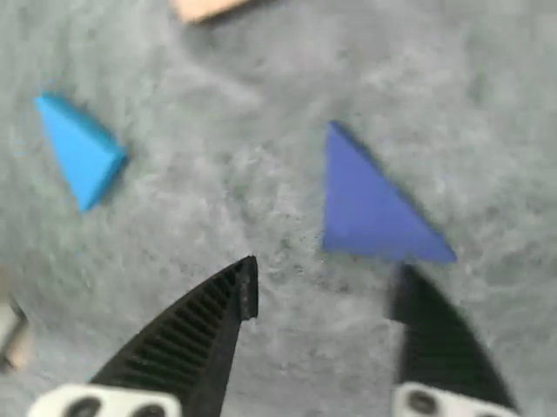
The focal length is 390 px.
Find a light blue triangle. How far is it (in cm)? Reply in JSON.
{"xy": [83, 156], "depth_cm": 14.4}
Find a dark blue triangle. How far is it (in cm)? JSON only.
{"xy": [371, 209], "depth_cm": 14.3}
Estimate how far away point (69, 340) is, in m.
0.202
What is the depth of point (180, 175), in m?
0.151
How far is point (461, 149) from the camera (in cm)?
13.2
